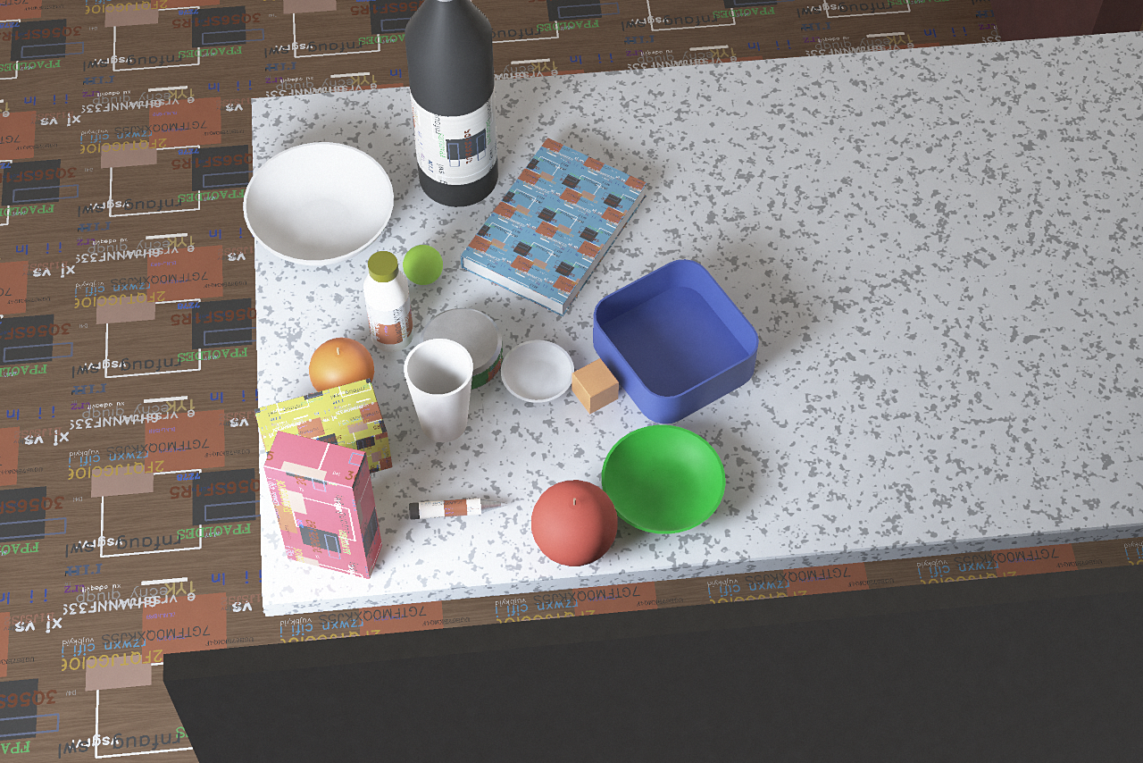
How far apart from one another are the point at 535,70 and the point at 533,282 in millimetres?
1273

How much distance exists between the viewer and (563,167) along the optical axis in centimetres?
213.8

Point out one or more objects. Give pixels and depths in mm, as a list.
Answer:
- cup [438,377]: 1967 mm
- bowl [537,371]: 2023 mm

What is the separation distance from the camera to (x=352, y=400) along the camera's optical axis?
6.316 ft

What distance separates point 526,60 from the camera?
3.27 m

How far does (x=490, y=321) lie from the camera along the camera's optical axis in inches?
79.46

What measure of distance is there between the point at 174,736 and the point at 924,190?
1.26 meters

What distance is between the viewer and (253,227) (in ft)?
6.82

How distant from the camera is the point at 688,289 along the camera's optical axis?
2079 mm

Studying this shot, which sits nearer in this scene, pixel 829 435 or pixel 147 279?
pixel 829 435

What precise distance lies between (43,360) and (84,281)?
151mm

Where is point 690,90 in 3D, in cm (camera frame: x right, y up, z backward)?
(13.6, 33.2, -222.6)

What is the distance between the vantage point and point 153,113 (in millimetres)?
3209

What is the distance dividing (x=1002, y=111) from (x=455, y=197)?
63.0 cm

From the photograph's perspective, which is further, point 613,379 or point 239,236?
point 239,236

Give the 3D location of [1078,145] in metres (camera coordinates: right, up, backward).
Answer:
(0.568, 0.265, -2.188)

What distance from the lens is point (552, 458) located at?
77.70 inches
